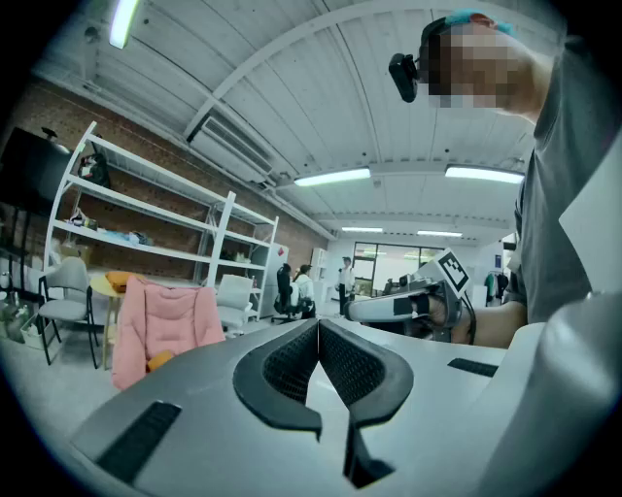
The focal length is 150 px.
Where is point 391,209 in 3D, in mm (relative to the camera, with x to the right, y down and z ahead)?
(1944, -998, 3433)

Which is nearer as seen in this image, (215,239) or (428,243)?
(215,239)

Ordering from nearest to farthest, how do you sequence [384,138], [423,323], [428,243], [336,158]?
[423,323] → [384,138] → [336,158] → [428,243]

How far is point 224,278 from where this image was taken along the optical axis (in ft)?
6.229

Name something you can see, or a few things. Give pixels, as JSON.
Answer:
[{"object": "armchair", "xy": [167, 323]}]

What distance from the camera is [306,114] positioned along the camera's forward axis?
4.641ft

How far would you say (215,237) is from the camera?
1862 mm

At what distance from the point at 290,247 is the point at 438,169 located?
383.7cm

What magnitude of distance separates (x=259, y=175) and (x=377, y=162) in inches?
78.26

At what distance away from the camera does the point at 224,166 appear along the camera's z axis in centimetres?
214.4

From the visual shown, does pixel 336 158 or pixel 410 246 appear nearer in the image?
pixel 336 158

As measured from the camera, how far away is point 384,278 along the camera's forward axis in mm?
5289

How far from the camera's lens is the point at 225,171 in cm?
219.5

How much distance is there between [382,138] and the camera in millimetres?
1564

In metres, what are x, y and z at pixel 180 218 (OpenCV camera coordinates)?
(-1.562, -0.342, 1.340)

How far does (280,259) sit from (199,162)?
237.3 cm

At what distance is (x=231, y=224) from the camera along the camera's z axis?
259.4 centimetres

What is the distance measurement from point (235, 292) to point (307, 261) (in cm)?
338.3
